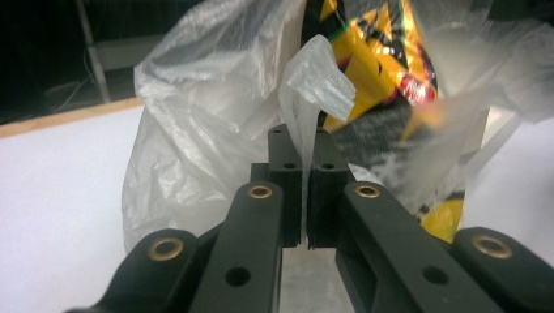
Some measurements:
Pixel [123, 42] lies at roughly 155.4 cm from the camera.
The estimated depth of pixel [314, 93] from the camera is 9.7 cm.
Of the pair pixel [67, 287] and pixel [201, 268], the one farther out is pixel [67, 287].
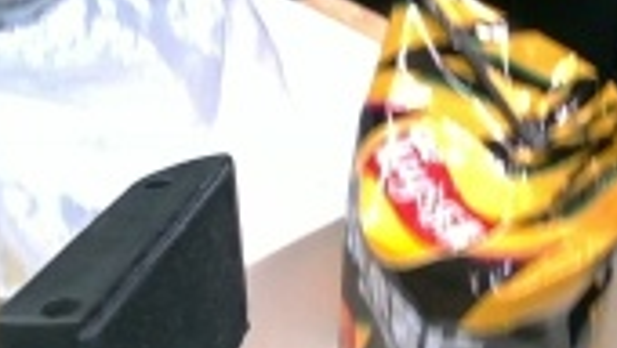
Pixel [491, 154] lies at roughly 27.4 cm from the camera.
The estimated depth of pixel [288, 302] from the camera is 36.2 cm.
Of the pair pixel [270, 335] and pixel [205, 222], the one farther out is pixel [270, 335].
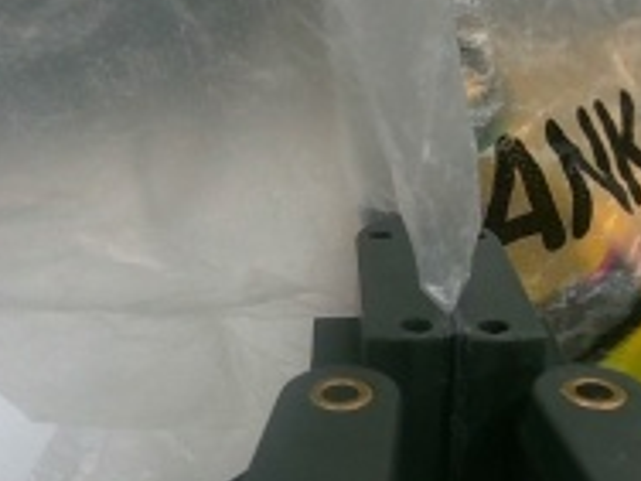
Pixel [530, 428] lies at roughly 7.3 cm from the camera.
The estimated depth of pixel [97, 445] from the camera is 29.1 cm.
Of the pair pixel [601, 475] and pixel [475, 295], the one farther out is pixel [475, 295].
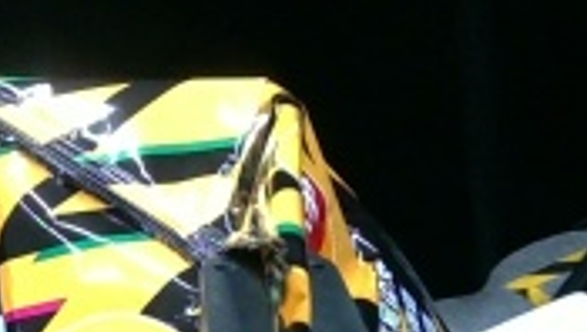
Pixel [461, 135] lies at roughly 138.4 cm from the camera.
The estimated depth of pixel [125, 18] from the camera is 103.7 cm.
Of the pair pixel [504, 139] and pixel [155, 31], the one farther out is pixel [504, 139].
